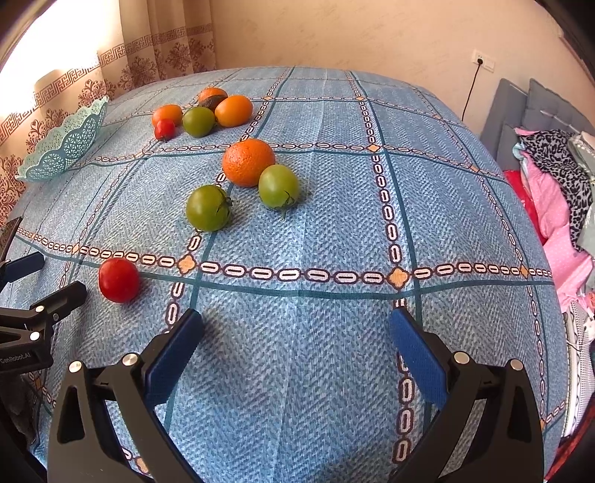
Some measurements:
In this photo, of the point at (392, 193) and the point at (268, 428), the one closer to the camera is the point at (268, 428).
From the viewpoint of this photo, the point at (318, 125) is 0.221 m away.
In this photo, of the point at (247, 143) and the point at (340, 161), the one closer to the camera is the point at (247, 143).
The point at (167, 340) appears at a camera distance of 0.076 m.
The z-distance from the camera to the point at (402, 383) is 0.090 m.
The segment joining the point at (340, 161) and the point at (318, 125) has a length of 0.069 m.
